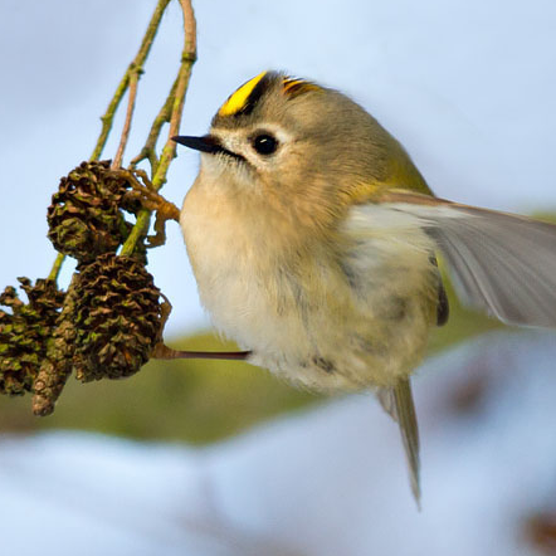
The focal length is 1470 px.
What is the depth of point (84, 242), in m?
0.23
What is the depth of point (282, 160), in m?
0.26
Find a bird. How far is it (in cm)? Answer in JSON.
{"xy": [380, 252], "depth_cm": 25.2}
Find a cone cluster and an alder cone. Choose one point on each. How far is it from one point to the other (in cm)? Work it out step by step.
Cone cluster: pixel (89, 302), depth ~ 22.0 cm
Alder cone: pixel (115, 317), depth ~ 22.0 cm
Gap across the image ~ 0.4 cm
Depth gap = 22.0 - 22.0 = 0.0 cm
Straight-line distance = sqrt(gap across the image**2 + depth gap**2) = sqrt(0.4**2 + 0.0**2) = 0.4 cm
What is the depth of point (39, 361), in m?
0.22
